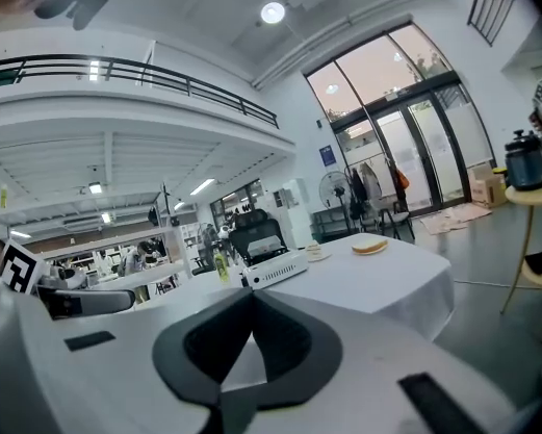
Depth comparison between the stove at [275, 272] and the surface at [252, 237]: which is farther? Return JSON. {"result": "surface at [252, 237]"}
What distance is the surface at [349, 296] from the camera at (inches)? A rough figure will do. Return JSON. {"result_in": 16}
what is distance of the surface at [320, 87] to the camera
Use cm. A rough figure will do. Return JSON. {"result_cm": 348}
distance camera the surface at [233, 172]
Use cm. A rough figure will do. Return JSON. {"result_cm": 490}
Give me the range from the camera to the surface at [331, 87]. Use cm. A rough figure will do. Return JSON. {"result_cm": 334}
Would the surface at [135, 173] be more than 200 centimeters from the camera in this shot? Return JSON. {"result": true}
